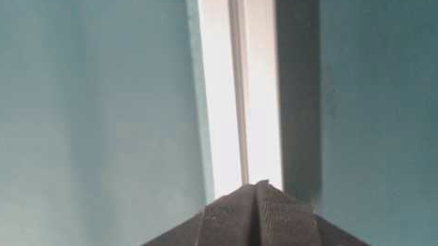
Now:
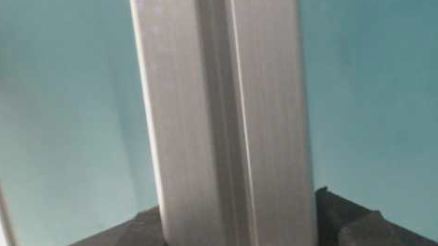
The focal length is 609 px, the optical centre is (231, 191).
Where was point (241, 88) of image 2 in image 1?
moved
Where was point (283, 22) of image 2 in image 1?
moved
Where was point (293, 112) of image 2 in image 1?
moved
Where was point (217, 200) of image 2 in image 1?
moved
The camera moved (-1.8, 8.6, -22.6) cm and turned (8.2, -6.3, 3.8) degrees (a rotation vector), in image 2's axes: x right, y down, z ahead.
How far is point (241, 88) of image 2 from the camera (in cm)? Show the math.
Same point in image 1: it moved, so can't triangulate
Depth ≈ 10.4 cm
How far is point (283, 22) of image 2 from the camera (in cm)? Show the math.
Same point in image 1: it moved, so can't triangulate
Depth ≈ 10.0 cm
